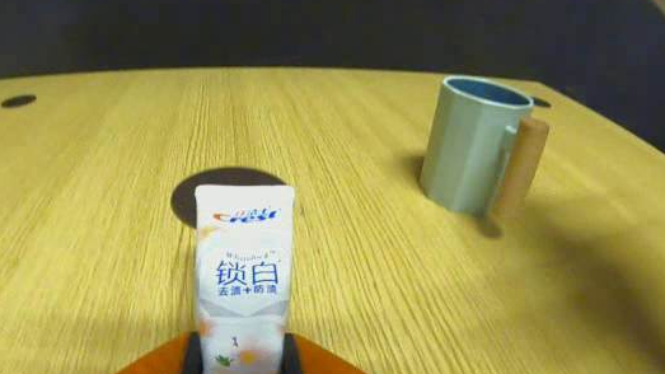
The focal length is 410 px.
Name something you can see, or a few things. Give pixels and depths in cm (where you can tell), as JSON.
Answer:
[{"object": "dark round coaster", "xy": [187, 197]}, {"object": "toothpaste tube", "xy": [246, 271], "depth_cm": 13.8}, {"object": "grey-green cup", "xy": [472, 145], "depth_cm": 30.2}]

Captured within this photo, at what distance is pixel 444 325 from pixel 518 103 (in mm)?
211

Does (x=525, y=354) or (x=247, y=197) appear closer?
(x=247, y=197)

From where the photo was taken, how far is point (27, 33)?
504mm

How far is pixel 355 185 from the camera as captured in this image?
0.355 meters

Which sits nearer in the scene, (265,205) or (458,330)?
(265,205)

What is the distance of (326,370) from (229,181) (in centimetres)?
24.1

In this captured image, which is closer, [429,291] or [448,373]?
[448,373]

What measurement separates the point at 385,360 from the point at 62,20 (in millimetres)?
708

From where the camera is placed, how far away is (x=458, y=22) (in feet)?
2.281

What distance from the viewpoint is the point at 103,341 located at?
17.7 cm

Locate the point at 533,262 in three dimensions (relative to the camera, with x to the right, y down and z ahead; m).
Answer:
(0.157, 0.065, 0.281)

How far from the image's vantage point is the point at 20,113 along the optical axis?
42.7 centimetres

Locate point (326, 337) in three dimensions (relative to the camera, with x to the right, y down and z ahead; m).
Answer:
(0.000, 0.092, 0.208)

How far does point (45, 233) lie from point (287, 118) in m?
0.311

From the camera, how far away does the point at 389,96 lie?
592 millimetres

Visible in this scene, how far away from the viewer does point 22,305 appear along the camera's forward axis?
0.180 metres

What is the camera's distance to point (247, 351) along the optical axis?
0.414 feet
